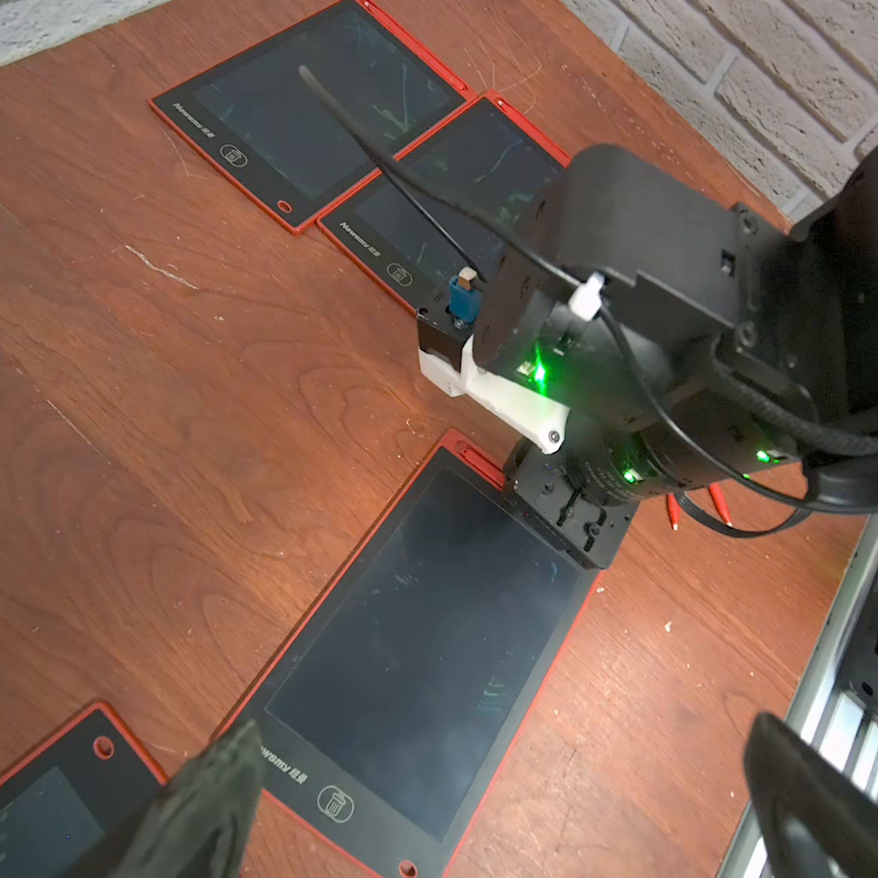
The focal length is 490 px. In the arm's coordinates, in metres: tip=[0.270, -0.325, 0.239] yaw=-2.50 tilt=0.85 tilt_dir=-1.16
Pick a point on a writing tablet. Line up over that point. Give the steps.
Writing tablet: at (487, 159)
Going straight down, the gripper lands at: (420, 674)
Offset right in the picture: about 0.035 m
Offset up in the picture: about 0.383 m
Picture right, in the arm's axes = (cos(yaw), sin(yaw)) = (cos(-2.50), sin(-2.50)) = (-0.801, -0.598)
Picture up, in the arm's axes = (-sin(yaw), cos(yaw)) = (0.598, -0.801)
Move = offset right * picture right + offset up * picture up = 0.035 * (-0.801, -0.598) + 0.383 * (0.598, -0.801) = (0.201, -0.328) m
Goal = tip + move = (0.270, -0.325) + (0.201, -0.328) = (0.471, -0.653) m
Length of the move = sqrt(0.201^2 + (-0.328)^2) = 0.385 m
Lined up already (within 0.02 m)? 0.385 >= 0.02, so no
